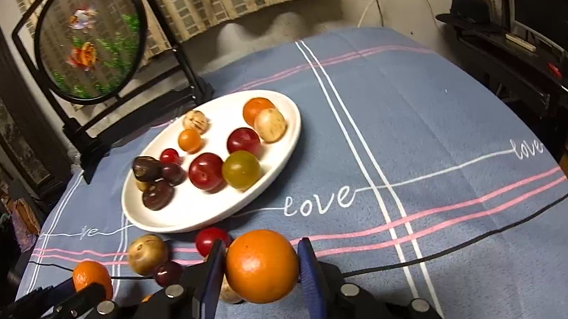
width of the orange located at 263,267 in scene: 34 mm
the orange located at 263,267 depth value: 105 mm
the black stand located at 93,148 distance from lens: 498 mm
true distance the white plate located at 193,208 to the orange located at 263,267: 174 mm
